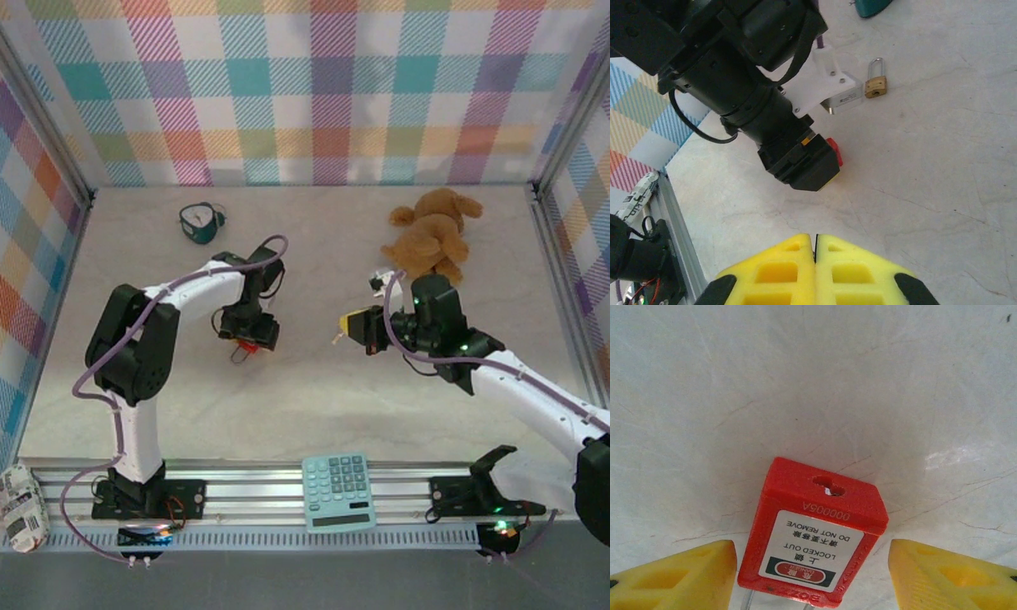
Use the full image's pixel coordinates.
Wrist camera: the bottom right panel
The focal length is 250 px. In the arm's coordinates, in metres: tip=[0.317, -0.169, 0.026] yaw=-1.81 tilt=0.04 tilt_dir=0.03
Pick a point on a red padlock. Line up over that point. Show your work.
Red padlock: pixel (816, 543)
Where the gripper would land: (811, 552)
Error right in the picture ≈ 0.002 m
Error up in the picture ≈ 0.014 m
Picture right, in the arm's axes = (cos(yaw), sin(yaw)) = (cos(-1.81), sin(-1.81)) = (-0.237, -0.972)
Picture up, in the arm's axes = (-sin(yaw), cos(yaw)) = (0.972, -0.237)
Move = error right * picture right + error up * picture up = 0.002 * (-0.237, -0.972) + 0.014 * (0.972, -0.237) = (0.013, -0.005) m
New position = tip + move = (0.317, -0.169) + (0.013, -0.005) = (0.330, -0.174) m
Length of the move = sqrt(0.013^2 + (-0.005)^2) = 0.014 m
Lined up before the move (within 0.02 m)? 0.014 < 0.02, so yes
